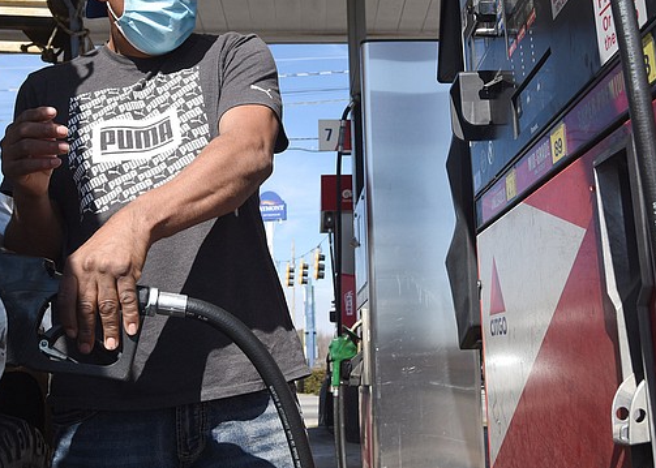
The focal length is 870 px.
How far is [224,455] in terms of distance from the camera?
5.20 ft

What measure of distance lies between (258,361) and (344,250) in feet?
19.6

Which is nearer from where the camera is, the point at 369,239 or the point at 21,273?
the point at 21,273

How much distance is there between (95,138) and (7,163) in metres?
0.24

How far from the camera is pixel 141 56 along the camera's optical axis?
1.80 m

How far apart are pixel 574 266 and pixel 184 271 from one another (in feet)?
2.34

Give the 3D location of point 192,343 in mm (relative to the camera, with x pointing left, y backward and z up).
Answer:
(246, -1581, -198)

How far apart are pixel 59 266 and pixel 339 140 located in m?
4.55

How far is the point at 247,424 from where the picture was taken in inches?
62.5

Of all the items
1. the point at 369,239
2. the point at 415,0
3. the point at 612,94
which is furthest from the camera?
the point at 415,0

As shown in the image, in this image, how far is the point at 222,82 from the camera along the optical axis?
5.58ft

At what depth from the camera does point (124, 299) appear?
48.0 inches

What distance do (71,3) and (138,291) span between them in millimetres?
2177

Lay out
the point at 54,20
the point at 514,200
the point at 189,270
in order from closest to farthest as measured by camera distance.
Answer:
the point at 189,270 → the point at 514,200 → the point at 54,20

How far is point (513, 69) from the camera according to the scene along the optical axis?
6.54 ft

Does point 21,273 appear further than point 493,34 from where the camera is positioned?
No

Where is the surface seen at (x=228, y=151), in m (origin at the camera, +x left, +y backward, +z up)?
(0.17, -1.45, 0.14)

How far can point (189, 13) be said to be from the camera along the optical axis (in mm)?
1743

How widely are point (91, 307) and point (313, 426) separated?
12558 millimetres

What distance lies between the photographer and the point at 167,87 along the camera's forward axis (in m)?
1.70

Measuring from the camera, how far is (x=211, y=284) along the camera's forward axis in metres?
1.63

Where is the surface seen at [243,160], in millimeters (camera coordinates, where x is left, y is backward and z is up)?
(143, -1459, 124)

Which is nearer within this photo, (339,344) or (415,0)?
(339,344)
